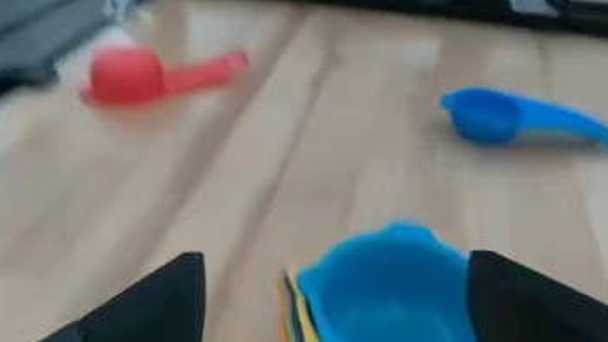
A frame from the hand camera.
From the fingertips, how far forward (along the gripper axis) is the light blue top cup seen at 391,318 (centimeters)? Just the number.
8.8

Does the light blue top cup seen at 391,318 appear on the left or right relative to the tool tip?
right

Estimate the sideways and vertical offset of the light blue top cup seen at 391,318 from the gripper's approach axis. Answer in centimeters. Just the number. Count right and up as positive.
3.2, -7.1

